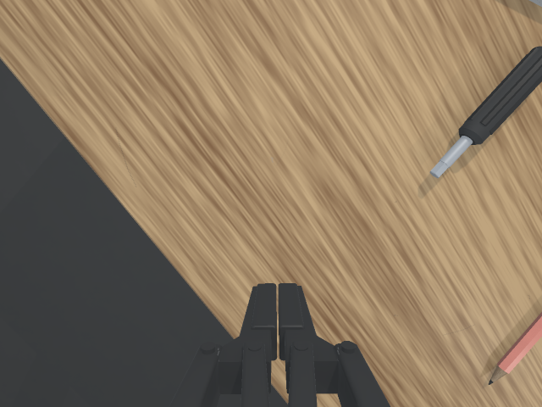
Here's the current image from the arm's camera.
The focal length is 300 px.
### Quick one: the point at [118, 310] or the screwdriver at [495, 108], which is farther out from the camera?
The point at [118, 310].

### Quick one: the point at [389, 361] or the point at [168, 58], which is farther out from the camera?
The point at [389, 361].

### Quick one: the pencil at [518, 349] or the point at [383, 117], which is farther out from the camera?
The pencil at [518, 349].

